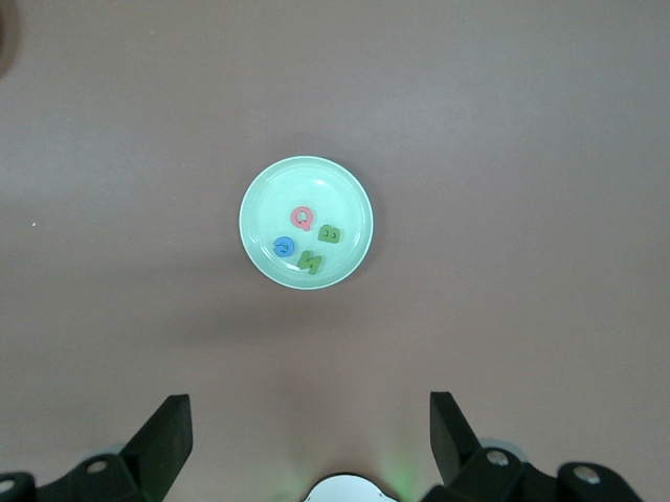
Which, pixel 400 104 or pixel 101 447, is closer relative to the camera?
pixel 400 104

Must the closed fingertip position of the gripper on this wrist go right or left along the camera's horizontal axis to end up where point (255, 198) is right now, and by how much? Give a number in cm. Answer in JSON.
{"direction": "left", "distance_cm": 11.1}

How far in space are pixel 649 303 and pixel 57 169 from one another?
945mm

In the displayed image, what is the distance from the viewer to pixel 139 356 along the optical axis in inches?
26.69

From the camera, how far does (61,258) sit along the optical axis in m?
0.651

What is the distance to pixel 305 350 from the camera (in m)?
0.664

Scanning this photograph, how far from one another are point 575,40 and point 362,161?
337 millimetres

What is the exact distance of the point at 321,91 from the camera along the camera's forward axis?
0.585 m

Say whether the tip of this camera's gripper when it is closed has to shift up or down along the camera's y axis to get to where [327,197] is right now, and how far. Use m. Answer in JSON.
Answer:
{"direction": "up", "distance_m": 0.144}

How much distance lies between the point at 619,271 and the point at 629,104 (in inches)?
9.67

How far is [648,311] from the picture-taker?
2.059 feet

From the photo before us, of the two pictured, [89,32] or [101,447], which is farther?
[101,447]

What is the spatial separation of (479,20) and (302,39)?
0.250 m

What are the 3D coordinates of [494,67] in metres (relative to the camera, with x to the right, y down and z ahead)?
(0.223, -0.263, 0.569)

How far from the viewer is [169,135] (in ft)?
1.988

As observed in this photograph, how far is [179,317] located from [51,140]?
334 millimetres

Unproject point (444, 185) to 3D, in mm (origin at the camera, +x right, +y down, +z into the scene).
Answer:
(160, -100, 604)

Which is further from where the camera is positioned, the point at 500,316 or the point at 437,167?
the point at 500,316

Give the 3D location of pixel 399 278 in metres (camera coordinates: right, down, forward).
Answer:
(0.097, 0.041, 0.634)

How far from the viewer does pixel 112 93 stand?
1.959 feet

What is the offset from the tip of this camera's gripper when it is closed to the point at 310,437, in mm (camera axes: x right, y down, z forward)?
(-36, 259, 531)

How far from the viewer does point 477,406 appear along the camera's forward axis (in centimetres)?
67.1

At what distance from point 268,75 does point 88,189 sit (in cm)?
33.2

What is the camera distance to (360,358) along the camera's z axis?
66.2 cm

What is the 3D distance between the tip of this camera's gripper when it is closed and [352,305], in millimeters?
484
